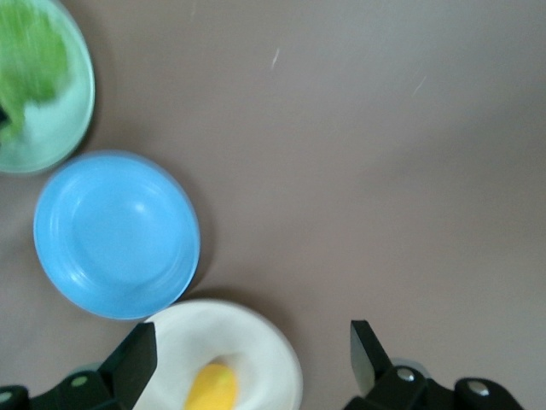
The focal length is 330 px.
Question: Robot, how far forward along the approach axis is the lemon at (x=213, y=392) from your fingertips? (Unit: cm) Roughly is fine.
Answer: 20 cm forward.

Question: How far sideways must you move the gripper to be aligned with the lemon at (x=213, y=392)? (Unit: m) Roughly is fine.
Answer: Close to 0.06 m left.

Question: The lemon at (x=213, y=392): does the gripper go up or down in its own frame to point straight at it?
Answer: The gripper should go down.

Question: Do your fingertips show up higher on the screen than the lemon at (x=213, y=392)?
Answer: Yes.

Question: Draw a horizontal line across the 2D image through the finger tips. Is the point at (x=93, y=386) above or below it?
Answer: The point at (x=93, y=386) appears below the finger tips in the 2D image.

